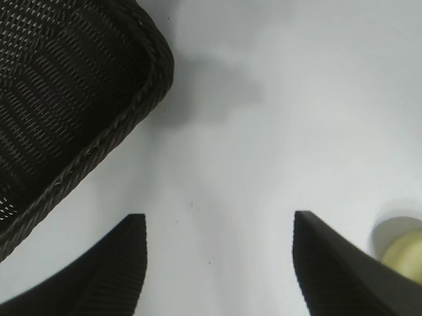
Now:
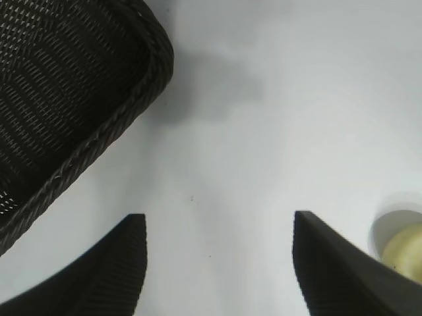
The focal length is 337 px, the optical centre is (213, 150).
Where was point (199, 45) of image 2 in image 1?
[199, 52]
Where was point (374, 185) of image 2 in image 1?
[373, 190]
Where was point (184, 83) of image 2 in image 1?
[184, 89]
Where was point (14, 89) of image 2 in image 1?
[15, 96]
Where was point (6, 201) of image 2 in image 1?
[6, 207]
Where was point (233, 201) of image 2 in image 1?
[233, 206]
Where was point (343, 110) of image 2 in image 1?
[342, 115]
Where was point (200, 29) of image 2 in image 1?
[199, 36]
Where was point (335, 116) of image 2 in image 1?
[335, 122]
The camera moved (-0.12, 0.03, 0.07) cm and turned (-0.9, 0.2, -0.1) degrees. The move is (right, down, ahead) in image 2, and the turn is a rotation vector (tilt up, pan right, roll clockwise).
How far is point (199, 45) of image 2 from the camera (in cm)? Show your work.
In image 1: (199, 52)
Lens distortion: small
With the camera's turn undone = (199, 52) rotated by (0.9, -0.2, 0.1) degrees = (198, 46)
Parallax in x = 198 - 199 = -1 px, too small to triangulate
Depth ≈ 31.6 cm
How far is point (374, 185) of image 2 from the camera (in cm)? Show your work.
In image 1: (373, 190)
Lens distortion: small
With the camera's turn undone = (373, 190) rotated by (0.9, -0.2, 0.1) degrees = (371, 185)
Parallax in x = 371 - 374 = -3 px, too small to triangulate
Depth ≈ 29.2 cm
